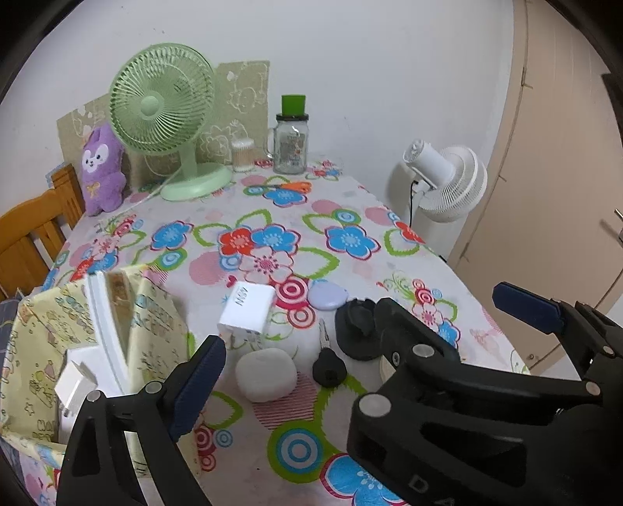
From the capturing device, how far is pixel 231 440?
0.15 m

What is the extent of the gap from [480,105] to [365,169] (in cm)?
65.4

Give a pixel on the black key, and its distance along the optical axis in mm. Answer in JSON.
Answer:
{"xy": [328, 364], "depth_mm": 208}

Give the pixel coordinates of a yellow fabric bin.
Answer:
[46, 350]

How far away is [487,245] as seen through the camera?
1011mm

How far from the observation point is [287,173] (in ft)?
1.68

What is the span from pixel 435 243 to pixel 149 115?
4.417 ft

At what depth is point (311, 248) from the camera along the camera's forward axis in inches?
12.99

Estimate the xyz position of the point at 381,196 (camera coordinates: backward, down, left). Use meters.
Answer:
(-0.844, -0.284, -0.255)

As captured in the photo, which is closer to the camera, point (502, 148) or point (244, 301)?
point (244, 301)

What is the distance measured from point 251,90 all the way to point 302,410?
0.65 metres

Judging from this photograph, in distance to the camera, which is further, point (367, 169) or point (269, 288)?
point (367, 169)

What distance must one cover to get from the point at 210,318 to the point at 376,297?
190 millimetres

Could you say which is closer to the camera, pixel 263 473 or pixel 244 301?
pixel 263 473

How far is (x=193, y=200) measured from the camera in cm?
42.1

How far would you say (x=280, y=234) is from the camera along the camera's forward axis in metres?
0.35

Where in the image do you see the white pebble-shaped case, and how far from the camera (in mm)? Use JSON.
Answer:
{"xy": [266, 373], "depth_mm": 184}

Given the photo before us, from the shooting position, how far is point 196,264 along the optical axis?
29.5cm

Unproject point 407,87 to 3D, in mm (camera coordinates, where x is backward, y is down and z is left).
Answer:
(-552, -589, -297)

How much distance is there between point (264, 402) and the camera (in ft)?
0.60
